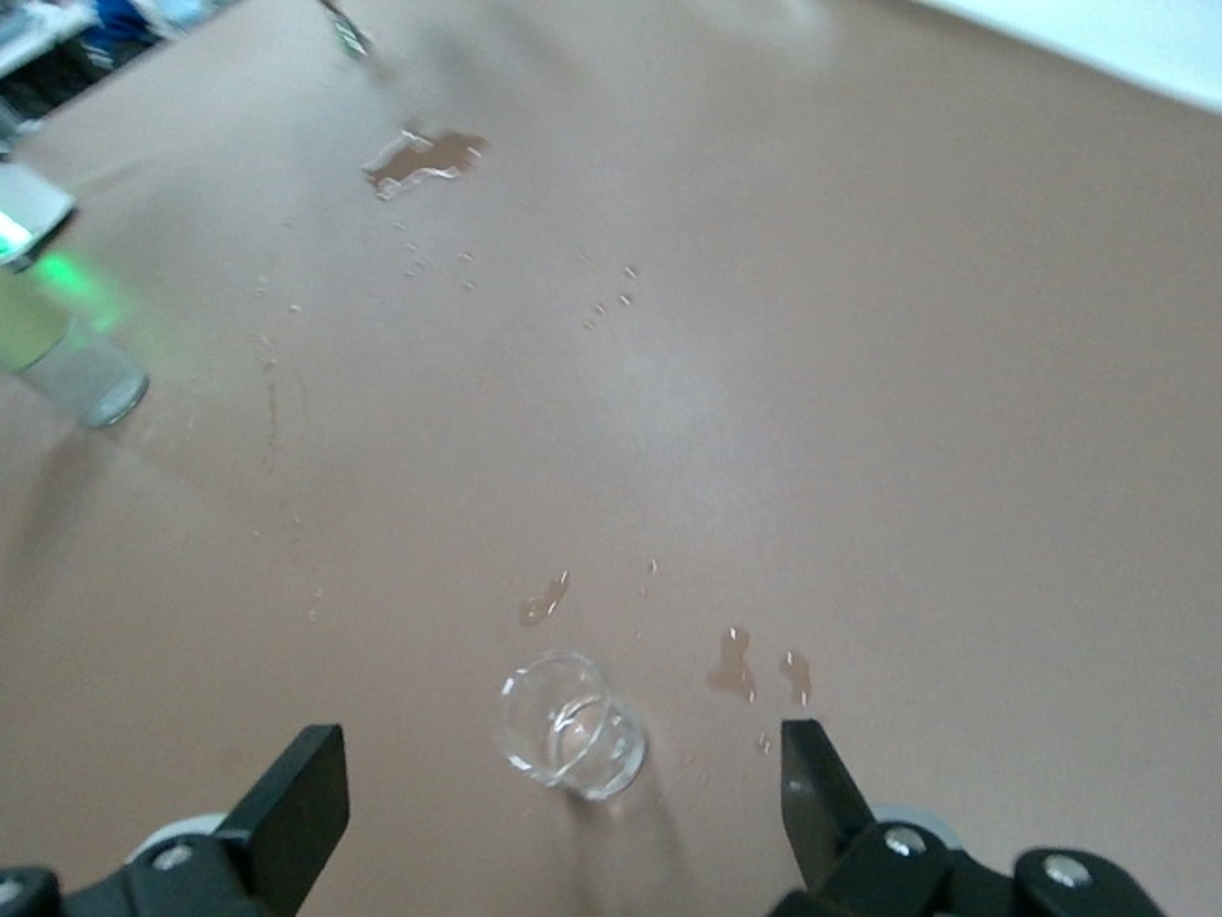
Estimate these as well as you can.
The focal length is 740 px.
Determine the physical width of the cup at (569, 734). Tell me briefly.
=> The cup at (569, 734) has a width of 5.5 centimeters.
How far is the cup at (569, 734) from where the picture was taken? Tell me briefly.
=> Along the camera's viewing axis, the cup at (569, 734) is 35.4 centimeters out.
